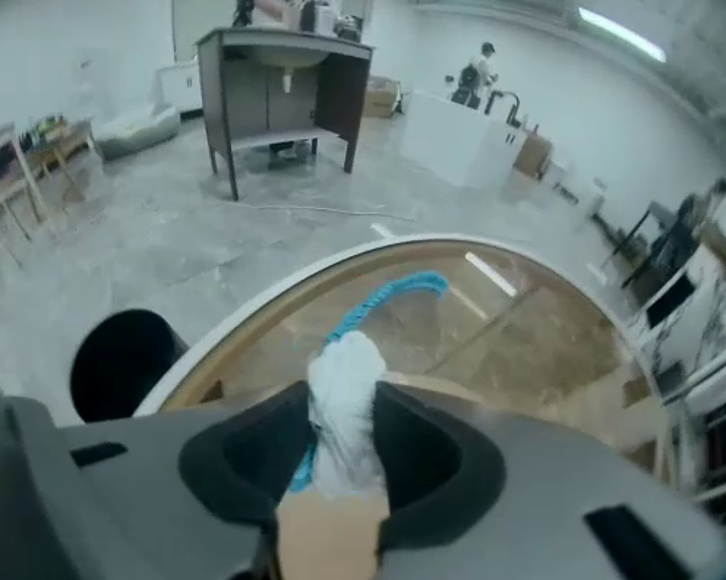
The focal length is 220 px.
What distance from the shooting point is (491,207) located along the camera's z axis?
1417 millimetres

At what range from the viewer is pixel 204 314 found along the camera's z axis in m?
0.536

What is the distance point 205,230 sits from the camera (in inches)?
28.83

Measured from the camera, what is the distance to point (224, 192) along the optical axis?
91.6 cm

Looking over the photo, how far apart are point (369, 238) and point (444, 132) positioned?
120.0 centimetres

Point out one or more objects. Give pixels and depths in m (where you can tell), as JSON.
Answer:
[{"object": "dark desk", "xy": [286, 88], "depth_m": 0.784}, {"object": "blue string", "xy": [378, 298]}, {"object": "wad", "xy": [344, 410]}, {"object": "table", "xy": [520, 330]}]

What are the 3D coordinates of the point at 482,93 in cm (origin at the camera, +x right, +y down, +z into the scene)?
(198.1, -306.6, 254.7)

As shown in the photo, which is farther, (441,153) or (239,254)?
(441,153)

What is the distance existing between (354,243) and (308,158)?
0.918 m

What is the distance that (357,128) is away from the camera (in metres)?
1.054

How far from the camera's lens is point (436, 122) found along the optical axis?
4.456 ft

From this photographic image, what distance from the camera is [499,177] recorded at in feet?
6.332

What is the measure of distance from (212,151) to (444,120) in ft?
5.121

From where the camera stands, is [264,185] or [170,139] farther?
[170,139]

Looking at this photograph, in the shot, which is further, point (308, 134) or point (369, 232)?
point (308, 134)

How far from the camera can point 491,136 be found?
1300 millimetres

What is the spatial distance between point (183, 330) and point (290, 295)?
0.571 metres

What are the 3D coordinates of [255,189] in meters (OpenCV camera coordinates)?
(-0.544, -0.512, 0.977)
